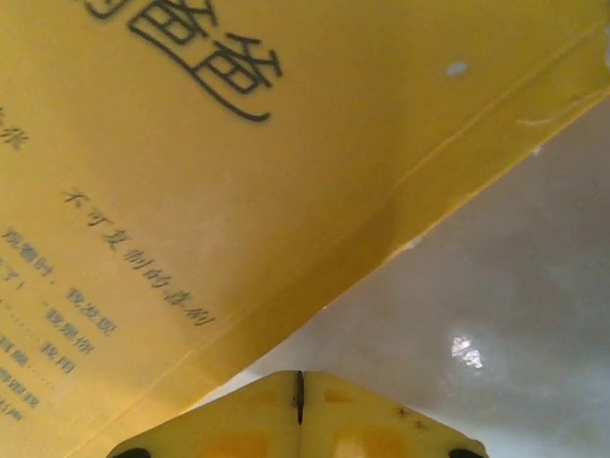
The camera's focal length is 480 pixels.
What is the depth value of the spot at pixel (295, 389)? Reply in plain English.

Somewhere near 3.3 inches.

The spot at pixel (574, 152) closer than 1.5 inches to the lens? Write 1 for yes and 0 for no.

0

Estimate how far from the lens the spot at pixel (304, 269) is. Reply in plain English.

I'd estimate 3.1 inches.

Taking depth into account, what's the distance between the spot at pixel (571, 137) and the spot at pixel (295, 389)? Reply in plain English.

Close to 2.4 inches.

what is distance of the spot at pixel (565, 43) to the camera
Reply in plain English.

2.6 inches from the camera.

